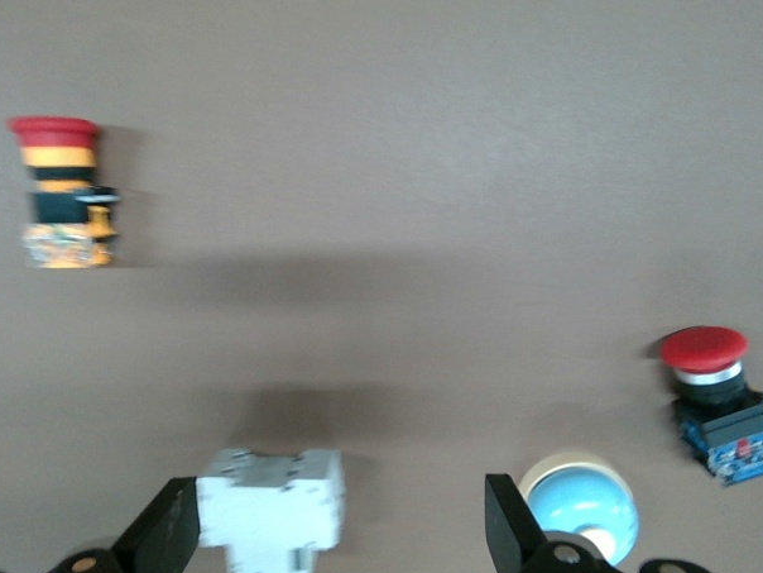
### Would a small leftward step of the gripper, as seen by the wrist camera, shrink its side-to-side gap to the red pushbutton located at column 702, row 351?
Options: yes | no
no

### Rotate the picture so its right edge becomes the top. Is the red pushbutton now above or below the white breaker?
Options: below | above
above

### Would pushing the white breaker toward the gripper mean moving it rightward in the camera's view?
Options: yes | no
yes

